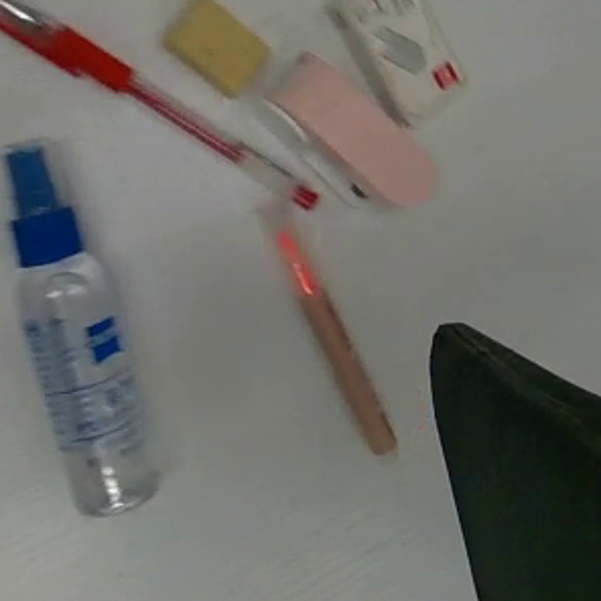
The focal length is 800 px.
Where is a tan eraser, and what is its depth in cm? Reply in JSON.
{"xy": [204, 37], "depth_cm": 27.5}
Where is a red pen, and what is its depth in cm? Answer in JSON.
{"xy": [31, 27], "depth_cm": 26.5}
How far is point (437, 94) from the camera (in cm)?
29.8
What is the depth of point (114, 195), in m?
0.286
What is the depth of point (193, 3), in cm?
27.3
